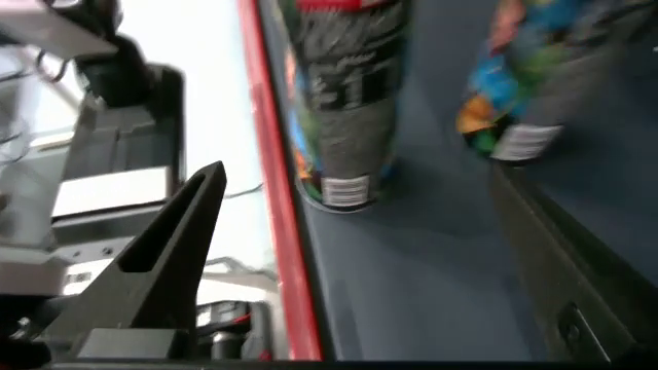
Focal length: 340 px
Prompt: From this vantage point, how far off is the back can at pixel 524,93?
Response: Approximately 18.6 cm.

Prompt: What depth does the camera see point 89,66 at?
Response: Around 42.1 cm.

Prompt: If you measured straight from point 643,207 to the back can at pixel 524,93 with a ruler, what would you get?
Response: Approximately 11.6 cm.

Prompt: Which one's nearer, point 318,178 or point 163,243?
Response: Point 163,243 is closest.

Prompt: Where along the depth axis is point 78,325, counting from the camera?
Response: It's roughly 6.5 cm from the lens.

